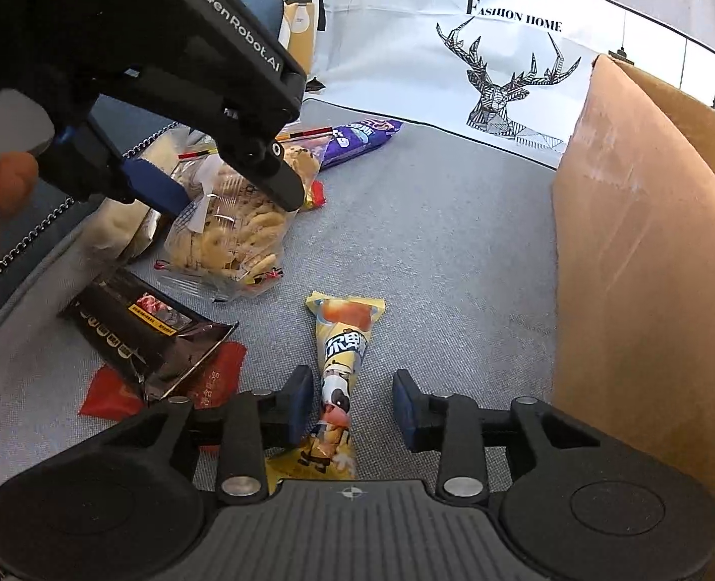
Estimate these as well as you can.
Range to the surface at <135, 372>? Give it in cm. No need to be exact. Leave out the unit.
14
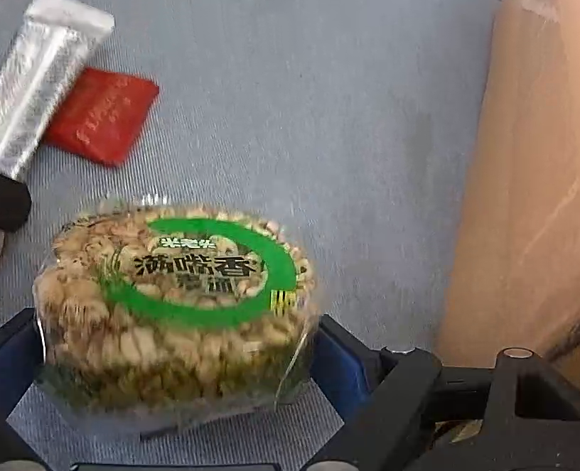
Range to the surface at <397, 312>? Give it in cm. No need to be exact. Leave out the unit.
20
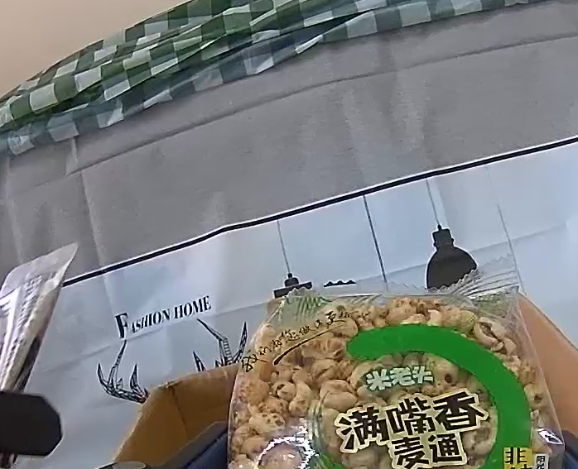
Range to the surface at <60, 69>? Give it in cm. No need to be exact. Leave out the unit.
79
